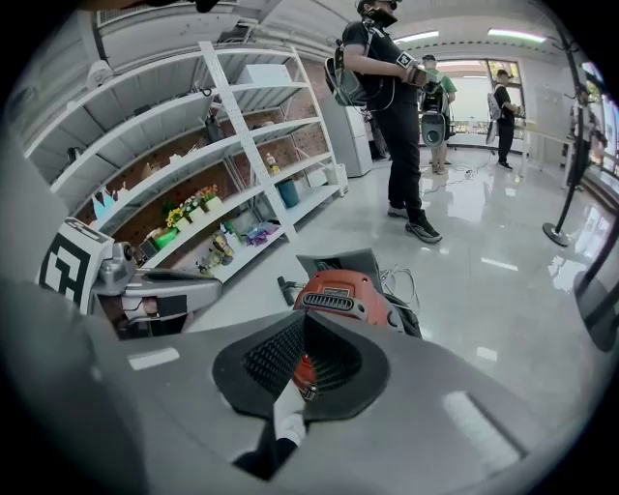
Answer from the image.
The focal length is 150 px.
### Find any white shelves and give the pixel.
(200, 156)

